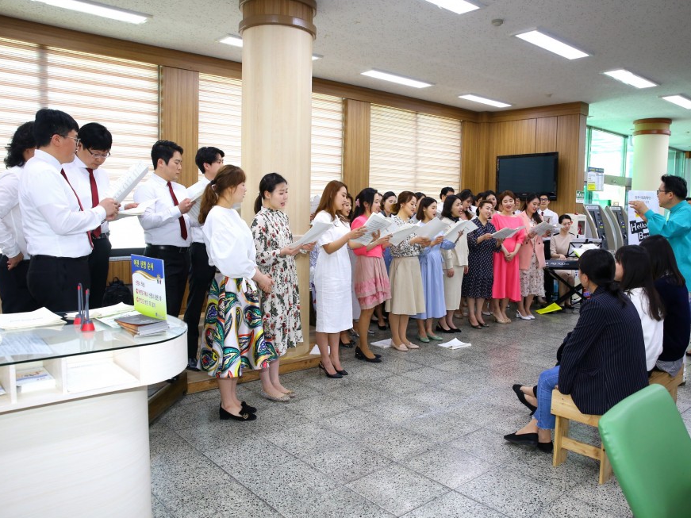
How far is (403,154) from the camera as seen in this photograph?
9711 mm

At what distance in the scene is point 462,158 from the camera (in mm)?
10847

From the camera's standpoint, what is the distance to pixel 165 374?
198cm

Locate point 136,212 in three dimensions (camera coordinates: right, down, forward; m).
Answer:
(-1.26, -0.28, 3.30)

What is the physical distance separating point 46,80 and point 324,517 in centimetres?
569

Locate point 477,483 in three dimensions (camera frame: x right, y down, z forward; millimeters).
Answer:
(676, 1151, 2770)

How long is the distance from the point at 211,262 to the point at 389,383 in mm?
1778

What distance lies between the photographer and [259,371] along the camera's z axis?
4.48 metres

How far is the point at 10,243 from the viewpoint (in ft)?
11.0

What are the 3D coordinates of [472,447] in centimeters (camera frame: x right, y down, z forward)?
(75, 112, 321)

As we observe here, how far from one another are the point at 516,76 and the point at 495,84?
1.82 feet

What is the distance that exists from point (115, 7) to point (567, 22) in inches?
182

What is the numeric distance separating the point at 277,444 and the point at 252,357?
1.94 feet

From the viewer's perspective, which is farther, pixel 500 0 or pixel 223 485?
pixel 500 0

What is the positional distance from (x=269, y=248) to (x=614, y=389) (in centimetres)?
230

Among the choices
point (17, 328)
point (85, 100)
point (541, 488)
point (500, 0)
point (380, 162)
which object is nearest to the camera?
point (17, 328)

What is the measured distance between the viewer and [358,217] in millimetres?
4986

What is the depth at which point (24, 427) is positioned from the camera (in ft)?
5.83

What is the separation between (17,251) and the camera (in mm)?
3398

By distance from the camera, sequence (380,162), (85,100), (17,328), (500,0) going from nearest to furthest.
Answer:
(17,328)
(500,0)
(85,100)
(380,162)

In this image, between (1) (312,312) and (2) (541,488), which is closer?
(2) (541,488)

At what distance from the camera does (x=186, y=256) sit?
4.32 metres
